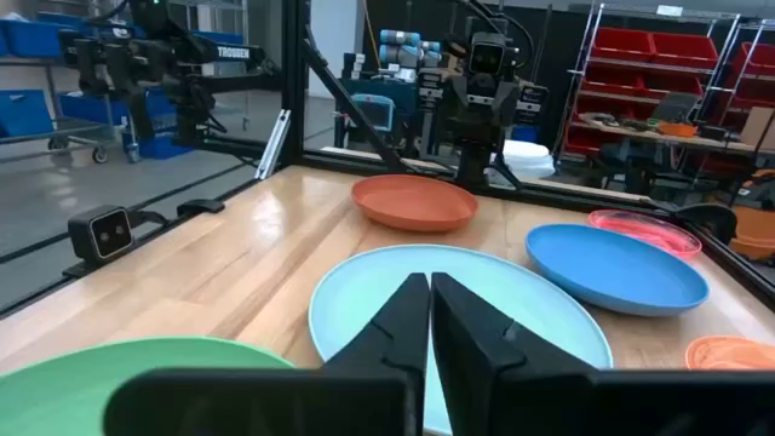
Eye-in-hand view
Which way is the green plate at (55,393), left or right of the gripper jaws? Left
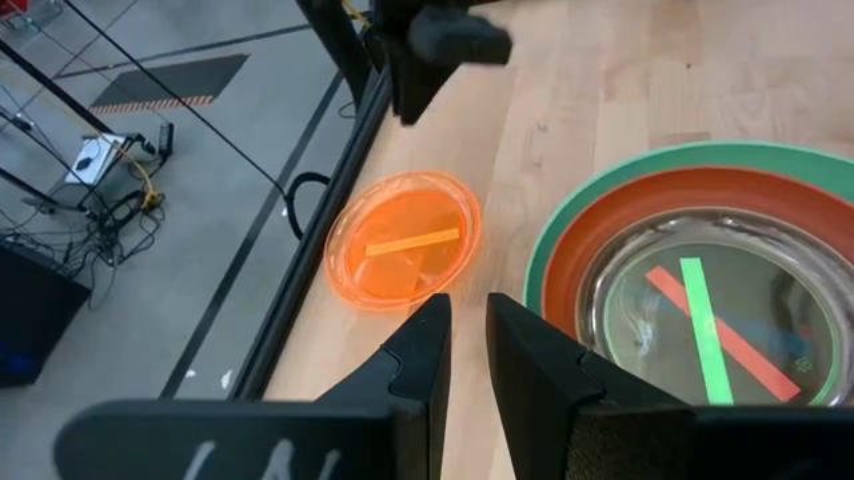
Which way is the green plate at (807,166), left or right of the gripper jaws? Right
